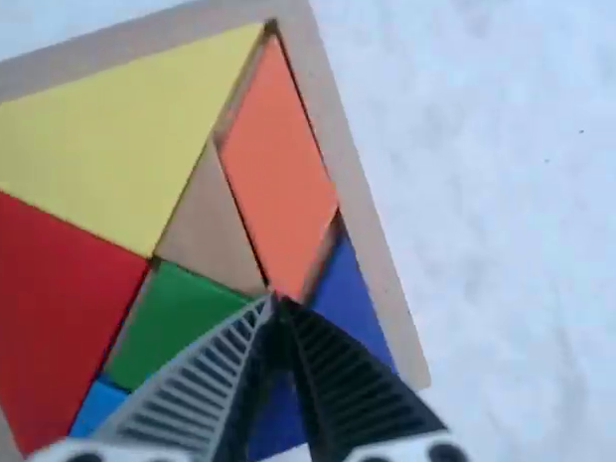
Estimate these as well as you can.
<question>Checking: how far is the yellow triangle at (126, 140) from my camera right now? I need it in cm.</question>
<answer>Approximately 12 centimeters.</answer>
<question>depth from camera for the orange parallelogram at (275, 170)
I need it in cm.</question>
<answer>Approximately 12 centimeters.</answer>
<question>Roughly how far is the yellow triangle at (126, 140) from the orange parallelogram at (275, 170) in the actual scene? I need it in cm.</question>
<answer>Approximately 4 centimeters.</answer>
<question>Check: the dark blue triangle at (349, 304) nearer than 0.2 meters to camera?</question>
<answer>Yep.</answer>
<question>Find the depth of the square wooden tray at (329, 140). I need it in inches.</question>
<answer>Approximately 5 inches.</answer>
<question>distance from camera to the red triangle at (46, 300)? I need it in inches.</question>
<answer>Approximately 5 inches.</answer>
